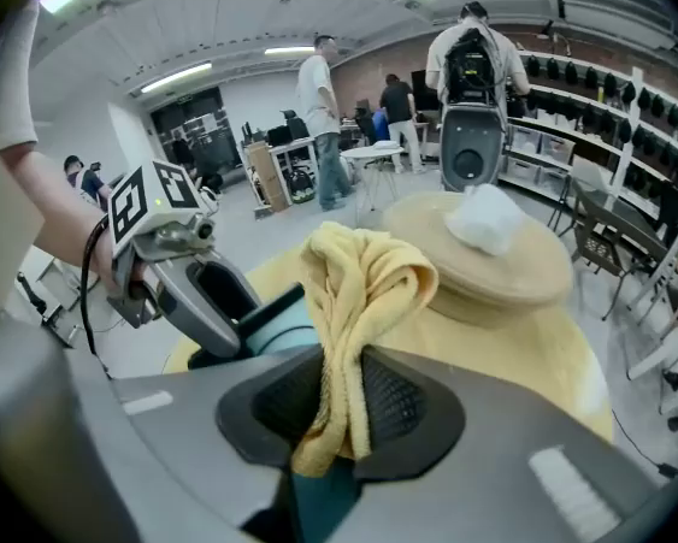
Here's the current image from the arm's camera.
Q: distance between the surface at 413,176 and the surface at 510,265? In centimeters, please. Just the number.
315.4
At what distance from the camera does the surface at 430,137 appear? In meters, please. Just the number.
2.830
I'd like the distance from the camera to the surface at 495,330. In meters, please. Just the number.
0.173
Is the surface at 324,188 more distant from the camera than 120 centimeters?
yep
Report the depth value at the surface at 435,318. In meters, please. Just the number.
0.206
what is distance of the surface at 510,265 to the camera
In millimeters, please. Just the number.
130
